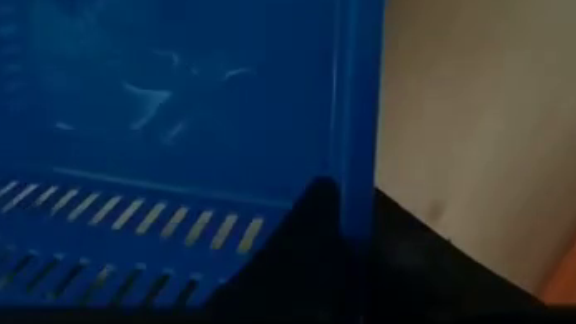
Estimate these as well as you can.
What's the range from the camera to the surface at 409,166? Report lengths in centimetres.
Looks like 21.5 centimetres.

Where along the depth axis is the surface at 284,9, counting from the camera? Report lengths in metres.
Somewhere near 0.183 metres.

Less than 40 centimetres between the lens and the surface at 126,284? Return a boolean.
True

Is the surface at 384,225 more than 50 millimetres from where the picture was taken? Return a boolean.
True

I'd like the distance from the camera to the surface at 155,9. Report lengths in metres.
It's roughly 0.197 metres from the lens.

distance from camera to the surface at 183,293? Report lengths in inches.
Close to 6.4 inches.

